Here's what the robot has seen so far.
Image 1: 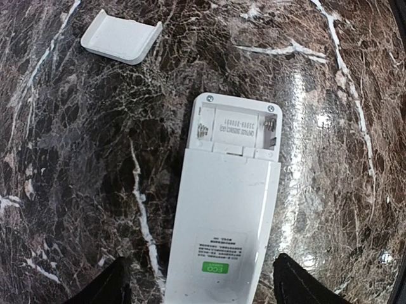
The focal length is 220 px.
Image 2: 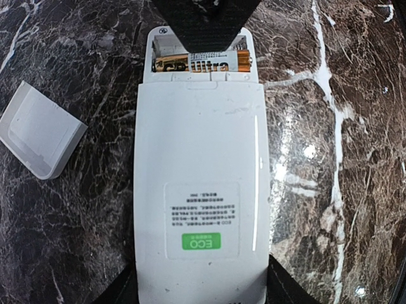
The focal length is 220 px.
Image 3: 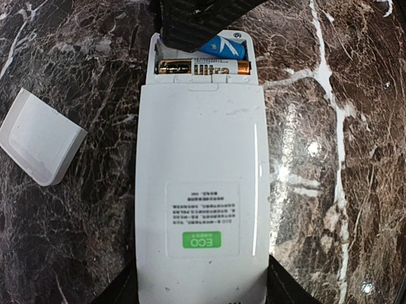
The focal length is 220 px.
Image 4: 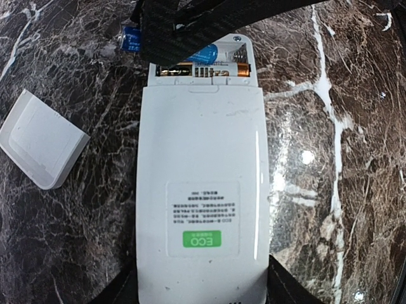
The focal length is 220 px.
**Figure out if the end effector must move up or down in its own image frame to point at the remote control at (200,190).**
Up.

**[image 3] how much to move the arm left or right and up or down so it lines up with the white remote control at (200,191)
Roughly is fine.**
0 centimeters left, then 4 centimeters up.

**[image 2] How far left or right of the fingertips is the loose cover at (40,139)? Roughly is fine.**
9 centimeters left.

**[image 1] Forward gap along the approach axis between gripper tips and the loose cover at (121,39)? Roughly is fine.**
About 10 centimeters.

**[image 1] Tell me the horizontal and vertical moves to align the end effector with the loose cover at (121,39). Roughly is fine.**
6 centimeters left, then 11 centimeters up.

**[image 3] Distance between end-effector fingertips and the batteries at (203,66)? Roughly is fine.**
About 9 centimeters.

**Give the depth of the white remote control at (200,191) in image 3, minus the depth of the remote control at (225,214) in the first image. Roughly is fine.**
-3 centimeters.

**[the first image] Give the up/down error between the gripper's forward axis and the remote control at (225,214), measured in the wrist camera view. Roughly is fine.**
1 centimeter up.

